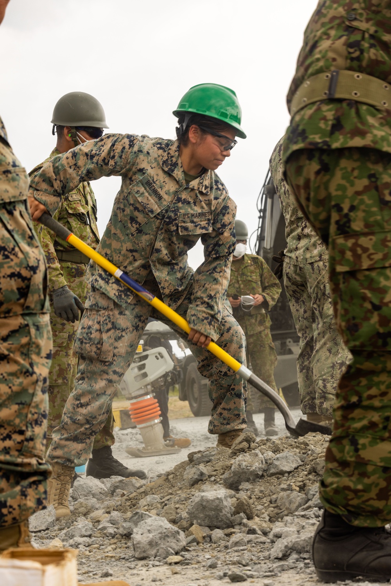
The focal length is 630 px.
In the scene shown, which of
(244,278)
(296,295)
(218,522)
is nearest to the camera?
(218,522)

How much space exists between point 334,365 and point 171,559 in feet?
5.60

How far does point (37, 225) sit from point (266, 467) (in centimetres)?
237

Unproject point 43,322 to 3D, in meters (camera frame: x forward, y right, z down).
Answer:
(1.80, -0.44, 0.08)

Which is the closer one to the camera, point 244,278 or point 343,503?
point 343,503

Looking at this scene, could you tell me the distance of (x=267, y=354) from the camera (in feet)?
27.0

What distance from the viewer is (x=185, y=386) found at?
10.7m

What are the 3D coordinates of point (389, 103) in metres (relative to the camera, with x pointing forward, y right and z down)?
(1.93, 0.59, -0.58)

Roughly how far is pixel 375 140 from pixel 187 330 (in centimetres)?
227

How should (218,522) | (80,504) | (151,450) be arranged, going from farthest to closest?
(151,450) > (80,504) > (218,522)

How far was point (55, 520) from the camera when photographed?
3541mm

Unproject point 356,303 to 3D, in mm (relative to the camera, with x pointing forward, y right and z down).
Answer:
(1860, 477, 32)

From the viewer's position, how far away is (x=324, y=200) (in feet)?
6.46

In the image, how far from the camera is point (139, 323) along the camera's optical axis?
3932 millimetres

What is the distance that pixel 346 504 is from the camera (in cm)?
185

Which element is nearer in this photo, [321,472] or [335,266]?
[335,266]

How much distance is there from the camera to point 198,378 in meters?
10.1

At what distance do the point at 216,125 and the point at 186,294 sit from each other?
107cm

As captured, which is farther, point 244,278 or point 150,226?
point 244,278

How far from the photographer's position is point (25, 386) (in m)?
1.72

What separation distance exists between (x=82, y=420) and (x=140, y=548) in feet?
3.76

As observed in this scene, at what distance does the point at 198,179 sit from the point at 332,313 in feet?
3.80

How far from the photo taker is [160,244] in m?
3.82
